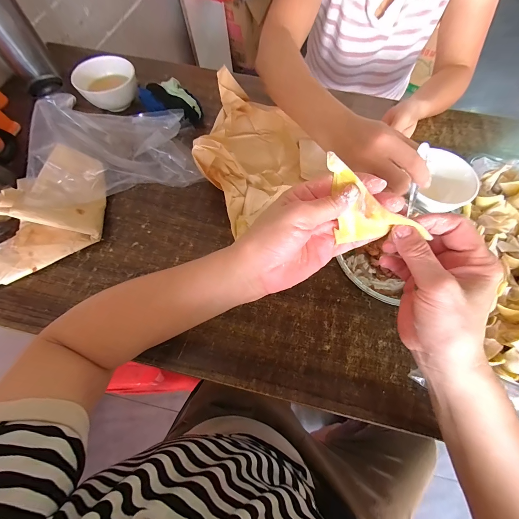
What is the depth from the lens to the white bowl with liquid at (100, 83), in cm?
46.9
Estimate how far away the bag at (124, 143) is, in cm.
37.8
